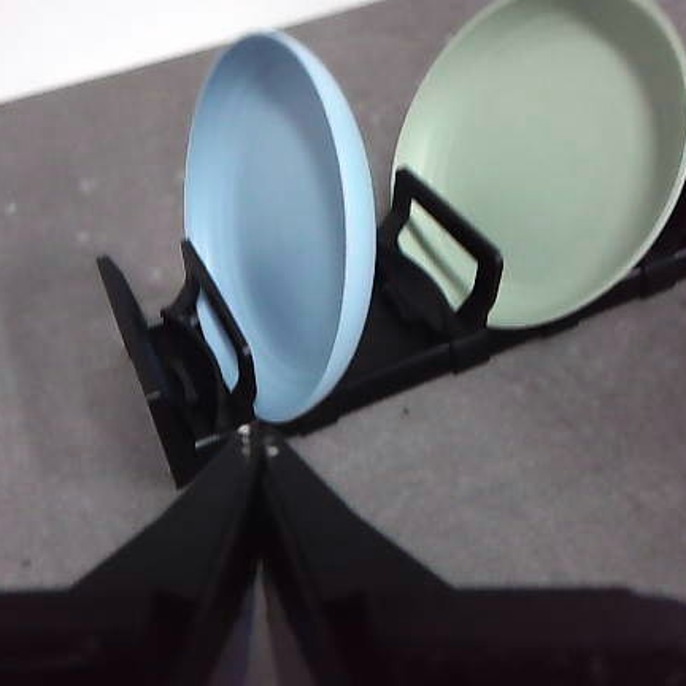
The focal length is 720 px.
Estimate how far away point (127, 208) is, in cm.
58.6
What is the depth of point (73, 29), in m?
0.728
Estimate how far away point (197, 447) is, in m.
0.390
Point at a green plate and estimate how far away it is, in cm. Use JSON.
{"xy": [548, 146], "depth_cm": 43.1}
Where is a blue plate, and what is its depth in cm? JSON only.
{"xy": [278, 227], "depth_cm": 40.2}
